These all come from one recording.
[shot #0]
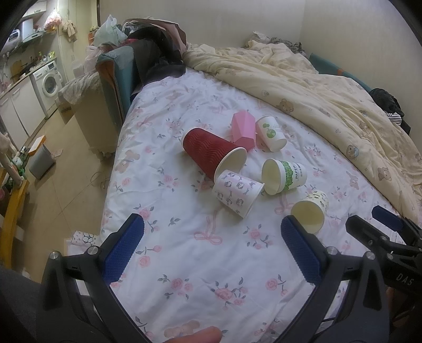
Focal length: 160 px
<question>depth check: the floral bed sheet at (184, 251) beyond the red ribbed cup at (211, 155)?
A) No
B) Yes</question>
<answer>A</answer>
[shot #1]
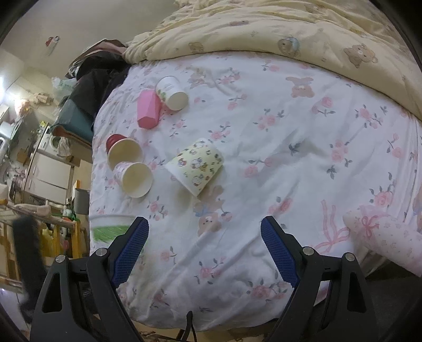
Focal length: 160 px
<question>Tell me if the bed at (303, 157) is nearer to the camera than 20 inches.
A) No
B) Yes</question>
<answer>B</answer>
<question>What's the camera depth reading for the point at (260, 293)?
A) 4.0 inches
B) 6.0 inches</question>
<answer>B</answer>
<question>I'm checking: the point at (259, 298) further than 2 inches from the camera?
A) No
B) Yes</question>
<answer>B</answer>
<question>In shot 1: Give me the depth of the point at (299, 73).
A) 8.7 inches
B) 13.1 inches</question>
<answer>A</answer>
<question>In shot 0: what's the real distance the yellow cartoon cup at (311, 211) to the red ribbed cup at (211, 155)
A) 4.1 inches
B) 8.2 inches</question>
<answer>B</answer>
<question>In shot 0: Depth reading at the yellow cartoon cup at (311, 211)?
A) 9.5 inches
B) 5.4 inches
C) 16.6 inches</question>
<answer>A</answer>
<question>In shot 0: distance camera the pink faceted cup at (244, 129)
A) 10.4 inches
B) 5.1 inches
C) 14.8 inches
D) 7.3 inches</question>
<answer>C</answer>
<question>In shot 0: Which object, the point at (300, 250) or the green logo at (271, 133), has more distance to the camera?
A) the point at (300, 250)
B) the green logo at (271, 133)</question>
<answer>B</answer>
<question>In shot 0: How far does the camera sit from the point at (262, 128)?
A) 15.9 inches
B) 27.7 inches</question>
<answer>A</answer>
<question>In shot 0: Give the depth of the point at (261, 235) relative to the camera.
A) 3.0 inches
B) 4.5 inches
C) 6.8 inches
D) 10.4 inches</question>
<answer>D</answer>
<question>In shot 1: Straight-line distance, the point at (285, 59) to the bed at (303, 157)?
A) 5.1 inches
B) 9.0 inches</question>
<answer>B</answer>
